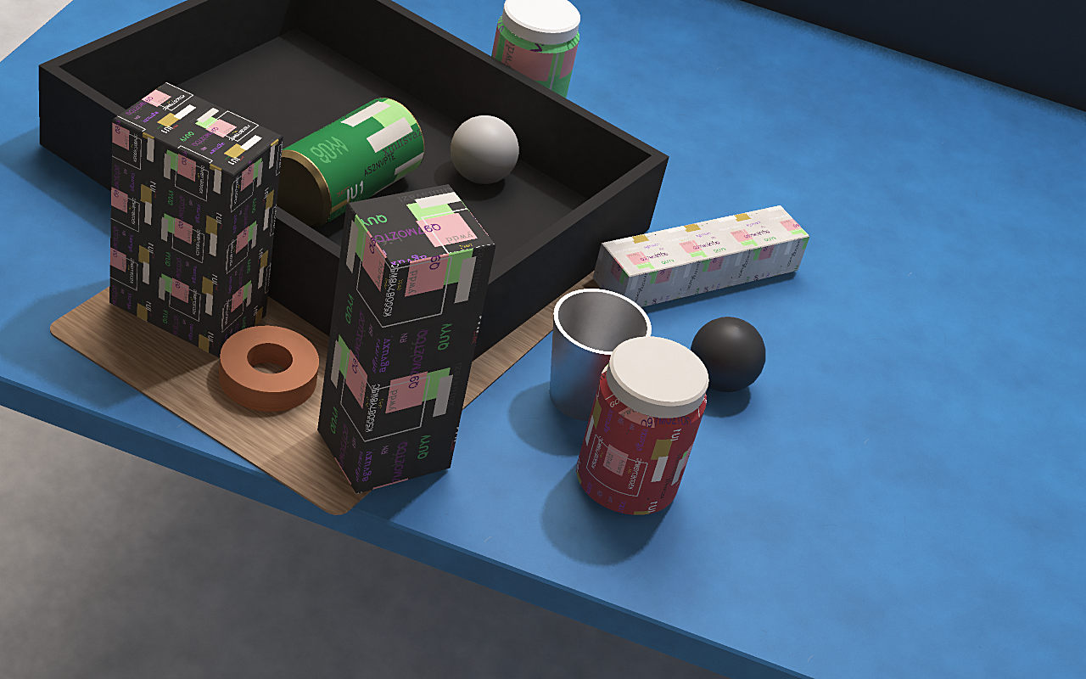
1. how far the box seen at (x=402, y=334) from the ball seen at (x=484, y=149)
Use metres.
0.36 metres
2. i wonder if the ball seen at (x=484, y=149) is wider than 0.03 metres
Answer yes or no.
yes
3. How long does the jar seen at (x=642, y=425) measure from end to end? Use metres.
0.12 metres
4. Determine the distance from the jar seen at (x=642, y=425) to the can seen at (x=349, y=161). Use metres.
0.35 metres
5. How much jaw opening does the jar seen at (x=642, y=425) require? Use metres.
0.07 metres
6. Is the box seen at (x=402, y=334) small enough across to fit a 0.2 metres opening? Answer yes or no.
yes
